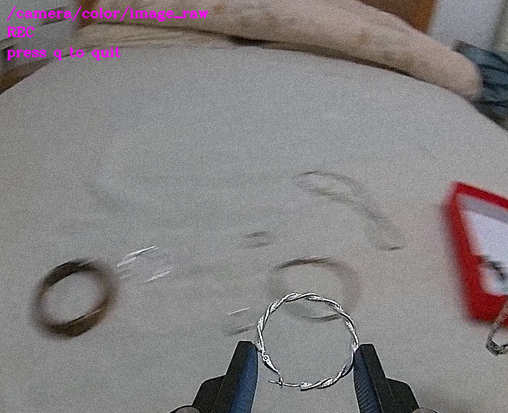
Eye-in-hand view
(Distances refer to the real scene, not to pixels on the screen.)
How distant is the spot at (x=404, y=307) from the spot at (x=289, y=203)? approx. 16.5 cm
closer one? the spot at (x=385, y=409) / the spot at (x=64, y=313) the spot at (x=385, y=409)
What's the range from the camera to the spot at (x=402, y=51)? approx. 107.7 cm
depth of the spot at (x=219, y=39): approx. 113.3 cm
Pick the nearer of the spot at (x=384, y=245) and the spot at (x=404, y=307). the spot at (x=404, y=307)
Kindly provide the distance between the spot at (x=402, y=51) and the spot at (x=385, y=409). approx. 130.1 cm
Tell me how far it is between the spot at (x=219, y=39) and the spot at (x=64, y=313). approx. 114.3 cm
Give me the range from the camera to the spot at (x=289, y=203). approx. 36.4 cm
